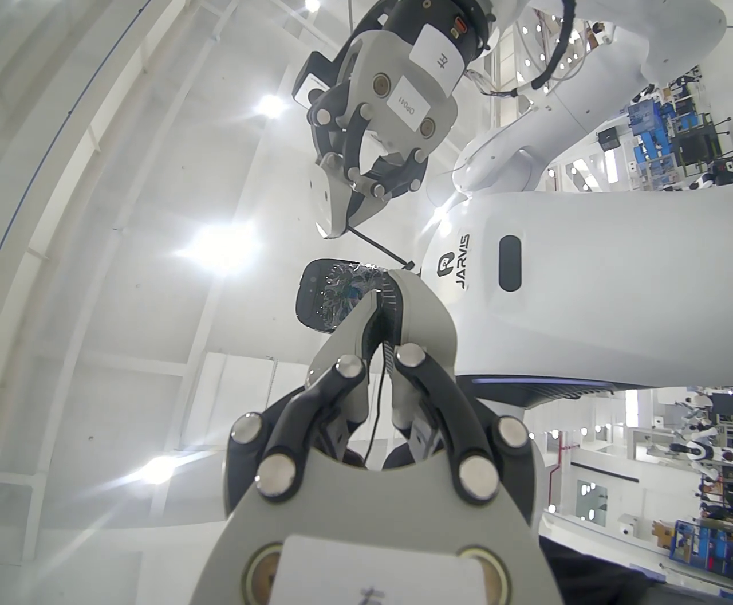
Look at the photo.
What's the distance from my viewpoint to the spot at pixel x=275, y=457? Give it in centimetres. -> Depth: 6.1 cm.
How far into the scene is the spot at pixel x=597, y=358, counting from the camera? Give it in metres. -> Looks like 0.272 m.
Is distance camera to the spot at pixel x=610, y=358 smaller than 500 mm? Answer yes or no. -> Yes.
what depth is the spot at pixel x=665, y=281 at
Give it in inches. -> The depth is 9.9 in.
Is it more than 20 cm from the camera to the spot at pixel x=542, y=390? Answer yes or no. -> Yes.
